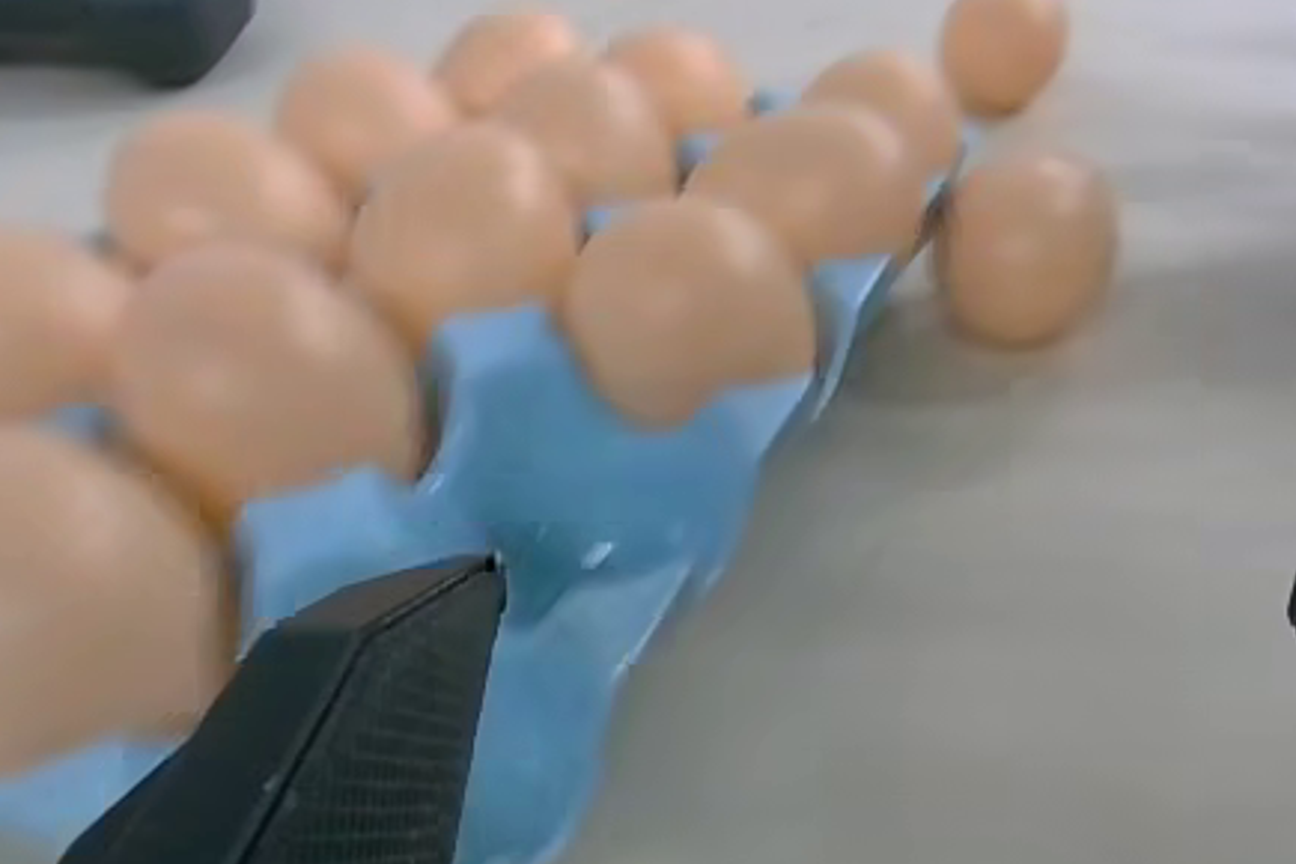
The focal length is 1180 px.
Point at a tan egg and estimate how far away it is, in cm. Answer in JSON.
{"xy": [49, 597], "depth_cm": 13.6}
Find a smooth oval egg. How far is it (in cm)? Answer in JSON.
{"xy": [266, 385], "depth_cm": 16.2}
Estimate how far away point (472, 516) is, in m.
0.180
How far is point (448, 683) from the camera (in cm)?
8.9
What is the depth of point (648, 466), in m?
0.192
